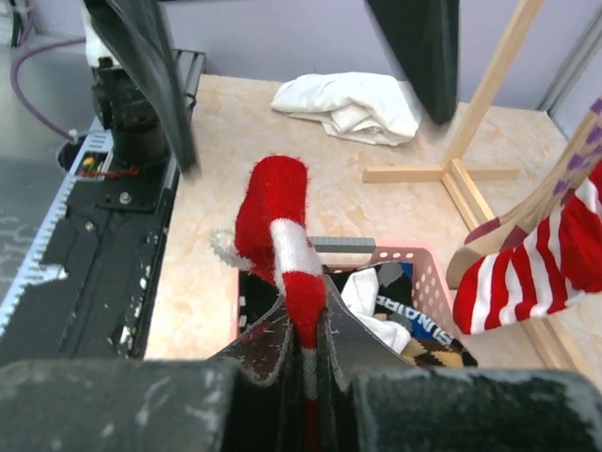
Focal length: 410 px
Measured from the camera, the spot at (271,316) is 104 millimetres away.
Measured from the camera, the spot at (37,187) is 510 millimetres away.
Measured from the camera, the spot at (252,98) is 708 millimetres away.
